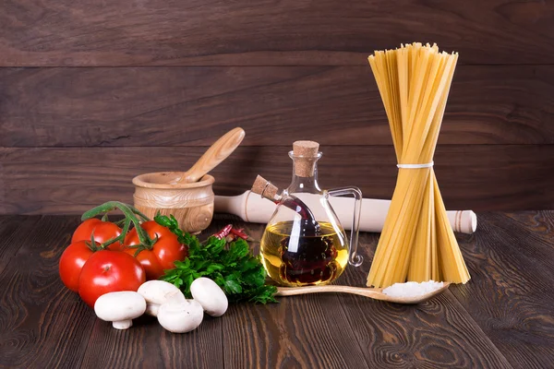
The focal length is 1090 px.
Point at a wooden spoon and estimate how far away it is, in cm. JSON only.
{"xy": [360, 291], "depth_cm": 111.9}
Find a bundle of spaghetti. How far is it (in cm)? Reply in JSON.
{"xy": [415, 183], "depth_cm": 113.7}
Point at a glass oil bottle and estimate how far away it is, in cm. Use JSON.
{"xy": [306, 226], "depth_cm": 111.6}
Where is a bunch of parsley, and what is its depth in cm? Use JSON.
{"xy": [219, 267], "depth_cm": 109.1}
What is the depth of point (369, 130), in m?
1.539
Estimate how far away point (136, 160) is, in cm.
152.7
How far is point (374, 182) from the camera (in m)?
1.566
